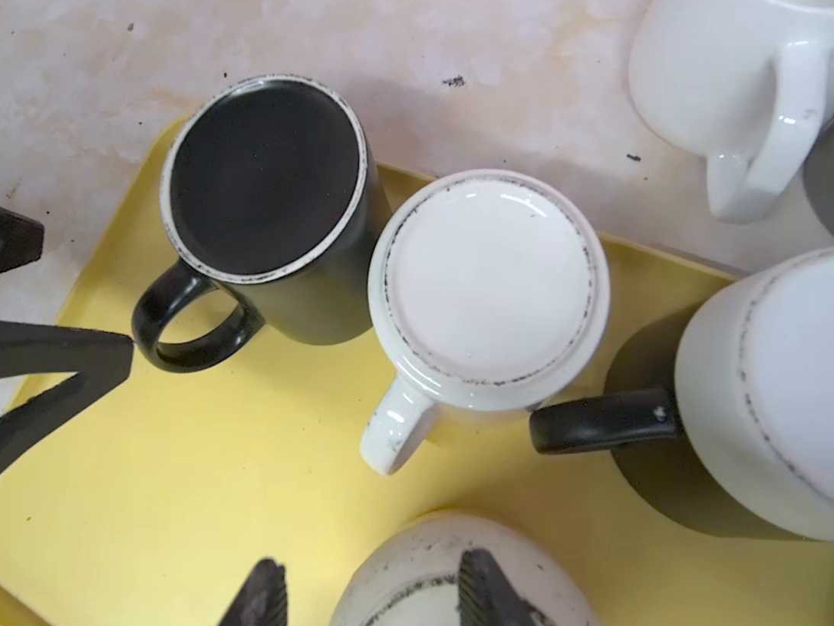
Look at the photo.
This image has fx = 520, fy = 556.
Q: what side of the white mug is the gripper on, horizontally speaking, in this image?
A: Left
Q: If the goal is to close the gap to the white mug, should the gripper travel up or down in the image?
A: Up
